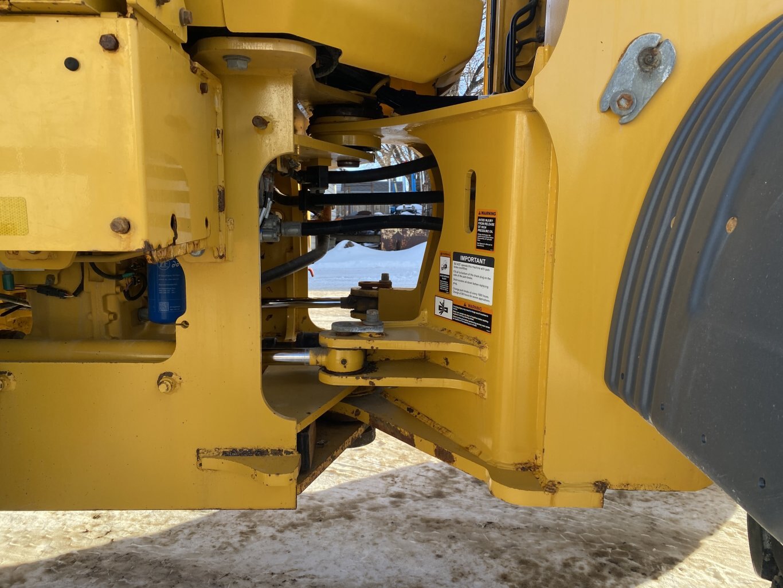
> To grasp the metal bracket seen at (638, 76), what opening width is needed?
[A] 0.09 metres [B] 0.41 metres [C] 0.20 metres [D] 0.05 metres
[A]
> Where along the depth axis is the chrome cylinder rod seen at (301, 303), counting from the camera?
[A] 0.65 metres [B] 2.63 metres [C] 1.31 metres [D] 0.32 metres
[B]
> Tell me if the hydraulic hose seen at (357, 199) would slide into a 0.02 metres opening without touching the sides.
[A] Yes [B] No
[B]
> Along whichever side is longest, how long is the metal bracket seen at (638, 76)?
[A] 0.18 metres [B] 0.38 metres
[A]
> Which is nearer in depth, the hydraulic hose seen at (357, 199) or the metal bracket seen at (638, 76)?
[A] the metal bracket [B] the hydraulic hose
[A]
